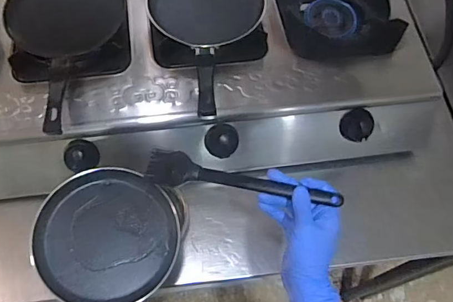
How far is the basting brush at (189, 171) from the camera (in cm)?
55.6
